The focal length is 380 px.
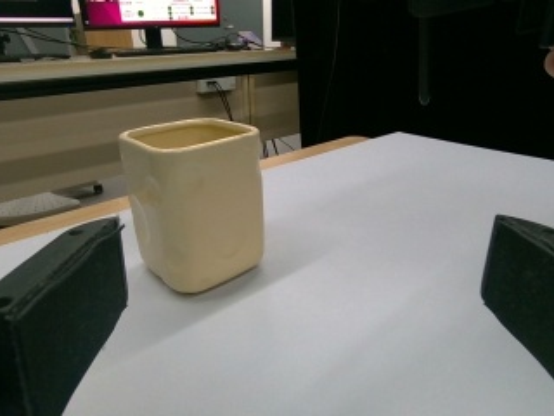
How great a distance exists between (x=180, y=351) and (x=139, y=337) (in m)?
0.03

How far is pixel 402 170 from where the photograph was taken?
0.51 metres

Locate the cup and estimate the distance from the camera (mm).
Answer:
[194, 203], 236 mm

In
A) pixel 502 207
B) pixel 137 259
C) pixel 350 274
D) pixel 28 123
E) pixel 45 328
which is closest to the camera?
pixel 45 328

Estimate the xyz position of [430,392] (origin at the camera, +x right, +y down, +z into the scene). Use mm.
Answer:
(79, 95, 195)

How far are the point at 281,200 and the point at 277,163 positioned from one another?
7.66 inches

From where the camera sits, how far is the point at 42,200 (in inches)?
66.71

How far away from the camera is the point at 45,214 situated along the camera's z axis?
1.63 metres

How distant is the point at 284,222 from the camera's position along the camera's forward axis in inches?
14.88

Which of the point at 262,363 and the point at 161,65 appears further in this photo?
the point at 161,65

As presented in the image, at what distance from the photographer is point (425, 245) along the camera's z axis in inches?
13.01

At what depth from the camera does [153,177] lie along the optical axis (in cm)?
23.0

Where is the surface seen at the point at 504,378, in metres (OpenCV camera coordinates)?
(0.121, 0.091, 0.202)

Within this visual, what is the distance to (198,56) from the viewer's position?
1373mm

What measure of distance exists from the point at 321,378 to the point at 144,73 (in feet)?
3.51

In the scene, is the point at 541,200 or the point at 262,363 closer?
the point at 262,363

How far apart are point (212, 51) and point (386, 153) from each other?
1.26 m

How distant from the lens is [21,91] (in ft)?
2.93
